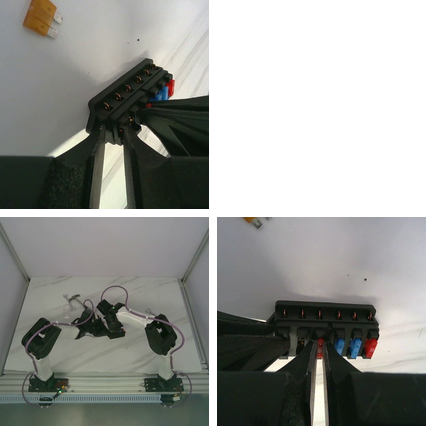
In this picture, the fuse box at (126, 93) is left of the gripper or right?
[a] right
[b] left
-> a
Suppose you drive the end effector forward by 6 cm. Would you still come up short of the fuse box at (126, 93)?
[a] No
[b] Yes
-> a
